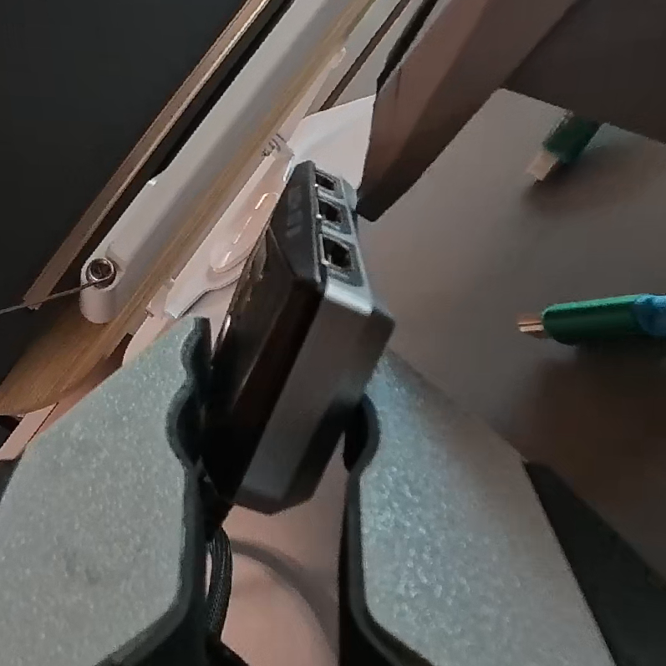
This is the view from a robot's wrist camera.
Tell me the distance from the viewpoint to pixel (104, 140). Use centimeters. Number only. 27.2
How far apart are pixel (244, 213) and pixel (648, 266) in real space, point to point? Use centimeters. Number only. 29.2
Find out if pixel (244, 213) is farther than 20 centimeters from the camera yes
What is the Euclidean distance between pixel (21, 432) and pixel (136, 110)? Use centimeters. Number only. 37.8
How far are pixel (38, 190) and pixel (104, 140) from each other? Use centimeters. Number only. 3.4
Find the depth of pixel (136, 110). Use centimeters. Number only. 27.6
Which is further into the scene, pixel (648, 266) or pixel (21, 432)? pixel (21, 432)
